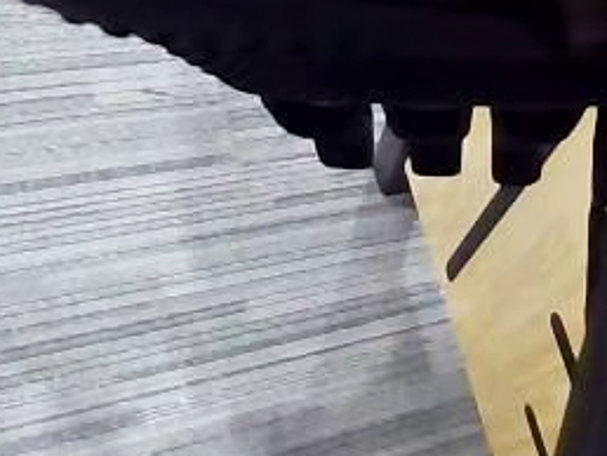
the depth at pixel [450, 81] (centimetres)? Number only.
7
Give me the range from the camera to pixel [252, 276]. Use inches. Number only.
28
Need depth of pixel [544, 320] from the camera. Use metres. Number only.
0.41
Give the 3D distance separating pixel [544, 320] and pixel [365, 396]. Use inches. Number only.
12
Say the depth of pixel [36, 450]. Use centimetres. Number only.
68
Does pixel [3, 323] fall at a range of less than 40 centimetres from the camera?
No
